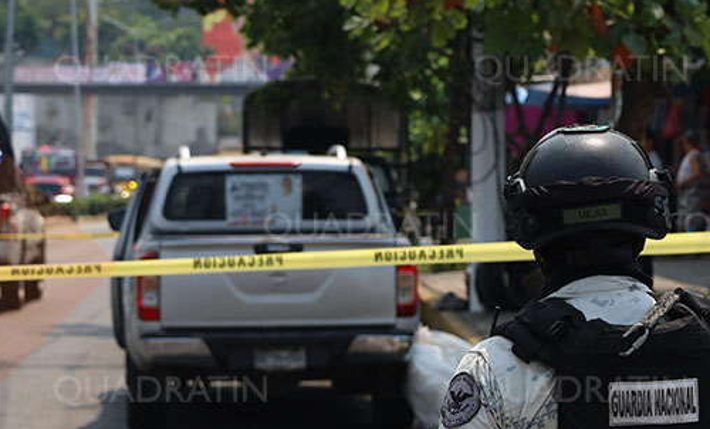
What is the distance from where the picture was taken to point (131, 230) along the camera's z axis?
38.4 feet

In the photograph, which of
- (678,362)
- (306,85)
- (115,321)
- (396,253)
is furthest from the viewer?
(306,85)

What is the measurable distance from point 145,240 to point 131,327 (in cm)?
55

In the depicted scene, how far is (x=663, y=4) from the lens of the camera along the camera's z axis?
34.6ft

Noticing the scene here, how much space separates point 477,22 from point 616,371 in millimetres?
11804

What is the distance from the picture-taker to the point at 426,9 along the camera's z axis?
10472 mm

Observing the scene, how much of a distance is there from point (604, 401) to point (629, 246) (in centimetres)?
31

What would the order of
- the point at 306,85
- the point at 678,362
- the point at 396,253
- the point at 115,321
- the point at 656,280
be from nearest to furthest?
the point at 678,362 < the point at 396,253 < the point at 115,321 < the point at 656,280 < the point at 306,85

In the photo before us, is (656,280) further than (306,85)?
No

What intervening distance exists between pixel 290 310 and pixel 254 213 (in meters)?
0.95

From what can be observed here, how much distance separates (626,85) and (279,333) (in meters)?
3.78

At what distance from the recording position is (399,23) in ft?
37.6

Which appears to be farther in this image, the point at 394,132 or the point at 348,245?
the point at 394,132

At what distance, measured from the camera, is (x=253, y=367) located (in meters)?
9.40

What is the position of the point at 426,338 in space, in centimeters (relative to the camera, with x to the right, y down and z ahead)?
(47, 82, 998)

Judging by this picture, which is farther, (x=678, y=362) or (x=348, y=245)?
(x=348, y=245)

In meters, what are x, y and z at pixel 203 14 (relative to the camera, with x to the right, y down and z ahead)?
(-2.25, -2.96, 22.52)

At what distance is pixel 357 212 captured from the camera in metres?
10.1

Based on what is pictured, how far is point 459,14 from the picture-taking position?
10367 mm

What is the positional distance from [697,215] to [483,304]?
4.38m

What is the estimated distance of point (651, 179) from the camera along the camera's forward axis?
2.68 m

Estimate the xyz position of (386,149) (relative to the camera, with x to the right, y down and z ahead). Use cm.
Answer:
(49, -100, 2332)

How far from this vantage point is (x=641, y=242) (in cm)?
270
